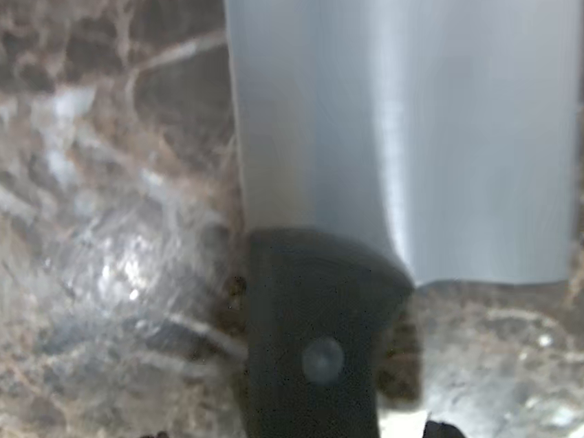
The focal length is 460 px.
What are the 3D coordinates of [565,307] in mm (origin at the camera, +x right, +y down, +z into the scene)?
(59, 18, 102)

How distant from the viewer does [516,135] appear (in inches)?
3.60

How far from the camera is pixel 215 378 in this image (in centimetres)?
10.6

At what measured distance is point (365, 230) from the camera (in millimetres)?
95

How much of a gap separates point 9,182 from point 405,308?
88mm

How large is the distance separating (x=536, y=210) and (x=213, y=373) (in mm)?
77

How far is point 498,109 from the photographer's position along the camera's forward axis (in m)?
0.090

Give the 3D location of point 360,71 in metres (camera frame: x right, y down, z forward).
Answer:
(0.013, -0.027, 0.087)

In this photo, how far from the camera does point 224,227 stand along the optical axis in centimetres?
9.8

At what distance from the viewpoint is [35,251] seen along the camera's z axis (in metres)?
0.099

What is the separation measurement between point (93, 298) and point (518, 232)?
9.2cm

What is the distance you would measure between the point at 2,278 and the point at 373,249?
8.0cm

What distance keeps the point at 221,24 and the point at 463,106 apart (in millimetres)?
50

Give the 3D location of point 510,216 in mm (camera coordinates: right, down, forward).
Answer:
(45, -1, 96)

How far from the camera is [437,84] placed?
0.088 m

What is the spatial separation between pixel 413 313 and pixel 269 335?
0.114 feet

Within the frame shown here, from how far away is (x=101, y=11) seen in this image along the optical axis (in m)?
0.088

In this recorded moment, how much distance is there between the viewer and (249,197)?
3.78 inches
